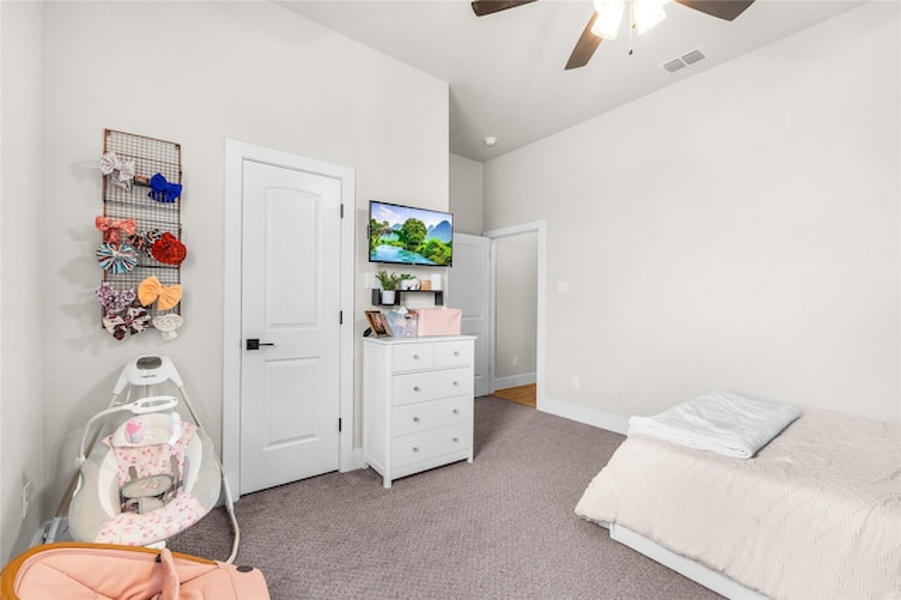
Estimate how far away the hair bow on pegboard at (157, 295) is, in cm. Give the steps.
Edge pixels: (137, 292), (182, 292)
True size: about 22.8 cm
Size in pixels = 182 - 137 = 45 px
Focal length: about 390 px
Depth = focal length * true size / size in pixels = 390 * 22.8 / 45 = 197.6 cm
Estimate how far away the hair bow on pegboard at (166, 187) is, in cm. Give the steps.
Edge pixels: (149, 187), (182, 187)
True size: about 17.2 cm
Size in pixels = 182 - 149 = 33 px
Depth = focal length * true size / size in pixels = 390 * 17.2 / 33 = 203.3 cm
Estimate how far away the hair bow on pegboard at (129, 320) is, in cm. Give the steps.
Edge pixels: (104, 329), (150, 315)
True size: about 24.1 cm
Size in pixels = sqrt((150 - 104)^2 + (329 - 315)^2) = 48 px
Depth = focal length * true size / size in pixels = 390 * 24.1 / 48 = 195.8 cm
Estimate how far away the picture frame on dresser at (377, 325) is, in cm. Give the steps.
Edge pixels: (373, 309), (383, 336)
True size: about 20.4 cm
Size in pixels = sqrt((383 - 373)^2 + (336 - 309)^2) = 29 px
Depth = focal length * true size / size in pixels = 390 * 20.4 / 29 = 274.3 cm
